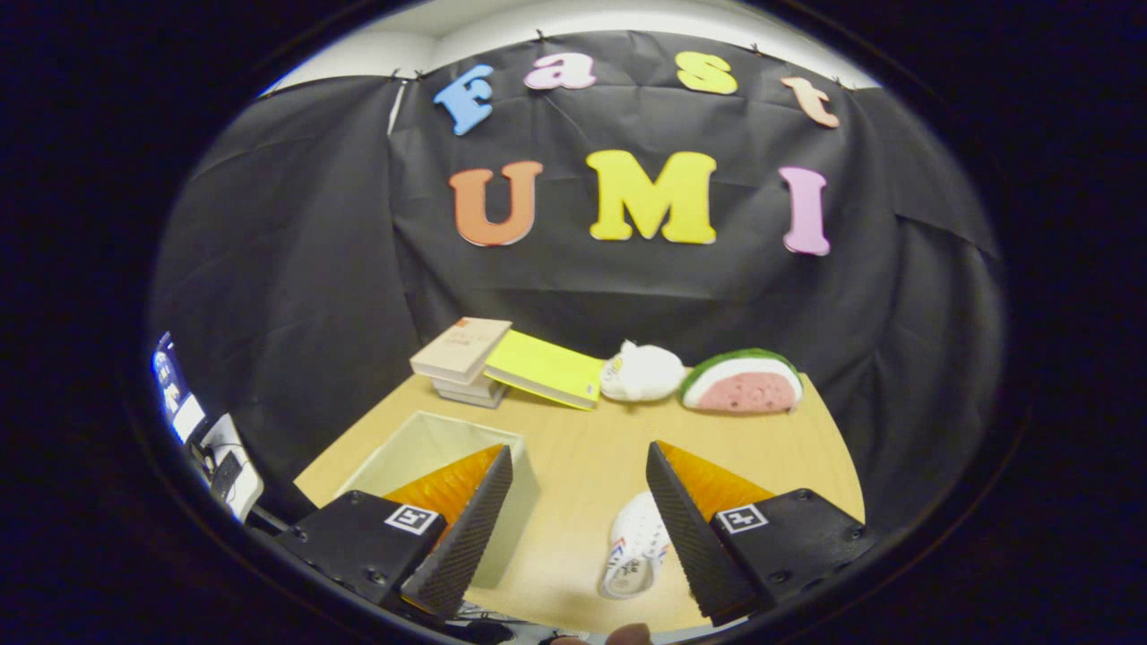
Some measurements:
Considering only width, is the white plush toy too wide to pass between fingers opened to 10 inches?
Nope.
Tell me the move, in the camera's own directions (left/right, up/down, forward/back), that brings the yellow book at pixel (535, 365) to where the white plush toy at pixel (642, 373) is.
Right 9.3 inches, down 0.6 inches, back 0.9 inches.
